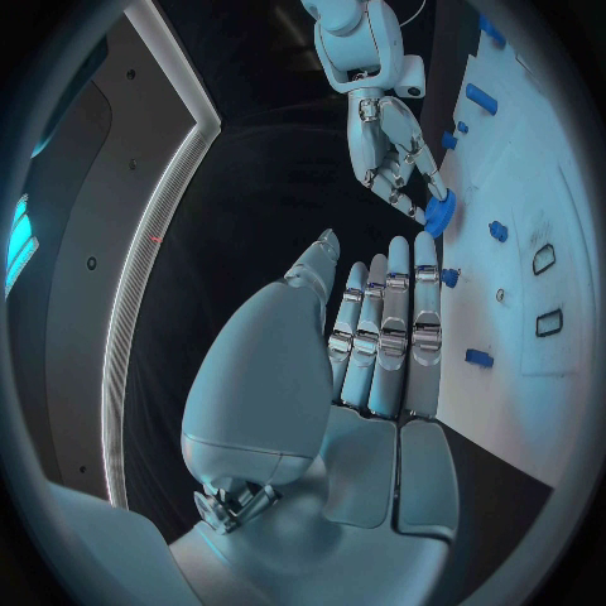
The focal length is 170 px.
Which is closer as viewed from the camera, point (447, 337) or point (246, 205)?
point (447, 337)

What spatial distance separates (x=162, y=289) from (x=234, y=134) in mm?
1088

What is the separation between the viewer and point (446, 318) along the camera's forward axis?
213 millimetres

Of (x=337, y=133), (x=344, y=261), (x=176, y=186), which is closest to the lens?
(x=344, y=261)

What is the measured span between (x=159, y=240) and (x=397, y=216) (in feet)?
4.644

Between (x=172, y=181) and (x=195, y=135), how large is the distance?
408 mm

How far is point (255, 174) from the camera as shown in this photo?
0.806 metres

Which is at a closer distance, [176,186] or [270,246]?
[270,246]

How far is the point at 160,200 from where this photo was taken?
0.886m

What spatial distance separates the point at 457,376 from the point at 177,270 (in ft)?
3.776

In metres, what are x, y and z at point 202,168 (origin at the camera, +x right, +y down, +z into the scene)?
(-0.820, -0.846, 1.044)

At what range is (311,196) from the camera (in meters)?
0.661

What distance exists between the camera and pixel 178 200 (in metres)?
0.988

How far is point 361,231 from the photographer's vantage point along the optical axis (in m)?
0.564

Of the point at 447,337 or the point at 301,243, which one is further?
the point at 301,243

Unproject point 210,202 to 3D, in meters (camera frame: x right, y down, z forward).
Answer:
(-0.581, -0.483, 0.869)

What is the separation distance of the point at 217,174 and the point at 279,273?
838 mm

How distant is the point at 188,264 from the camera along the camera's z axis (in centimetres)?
78.6

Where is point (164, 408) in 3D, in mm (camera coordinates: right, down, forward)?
(-710, 420, 618)

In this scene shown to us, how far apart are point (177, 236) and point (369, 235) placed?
1116 millimetres

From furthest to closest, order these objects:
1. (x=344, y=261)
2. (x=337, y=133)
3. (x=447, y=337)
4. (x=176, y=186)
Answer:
1. (x=176, y=186)
2. (x=337, y=133)
3. (x=344, y=261)
4. (x=447, y=337)

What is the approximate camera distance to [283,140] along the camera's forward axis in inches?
32.61

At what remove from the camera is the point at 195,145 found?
1017 mm
